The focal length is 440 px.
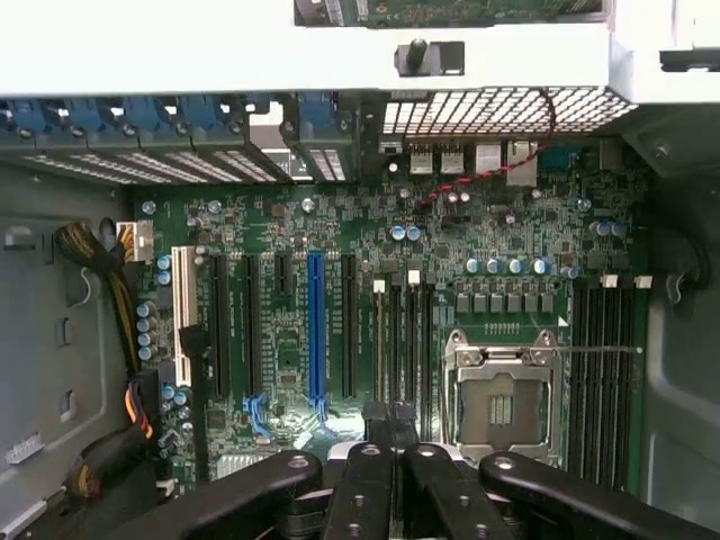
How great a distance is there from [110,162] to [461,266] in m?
0.198

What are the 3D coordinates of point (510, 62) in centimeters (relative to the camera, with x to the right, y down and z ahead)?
(4.2, -5.9, 12.3)

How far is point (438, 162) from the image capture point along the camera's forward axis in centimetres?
27.1

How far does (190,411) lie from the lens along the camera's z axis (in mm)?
276

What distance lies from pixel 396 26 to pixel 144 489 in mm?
304

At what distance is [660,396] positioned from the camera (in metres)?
0.268

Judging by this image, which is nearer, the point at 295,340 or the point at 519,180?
the point at 519,180

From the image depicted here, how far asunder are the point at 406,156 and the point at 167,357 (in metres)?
0.197

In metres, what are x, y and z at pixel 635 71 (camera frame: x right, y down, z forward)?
(0.086, -0.064, 0.136)

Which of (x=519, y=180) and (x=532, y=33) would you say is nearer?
(x=532, y=33)

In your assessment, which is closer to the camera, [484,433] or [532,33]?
[532,33]

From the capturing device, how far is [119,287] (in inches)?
10.33

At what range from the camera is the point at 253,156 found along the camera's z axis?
0.637 feet

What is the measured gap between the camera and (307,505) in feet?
0.305

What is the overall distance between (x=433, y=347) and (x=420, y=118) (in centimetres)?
14.0

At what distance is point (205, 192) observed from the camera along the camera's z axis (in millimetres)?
277

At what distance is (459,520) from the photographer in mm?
75
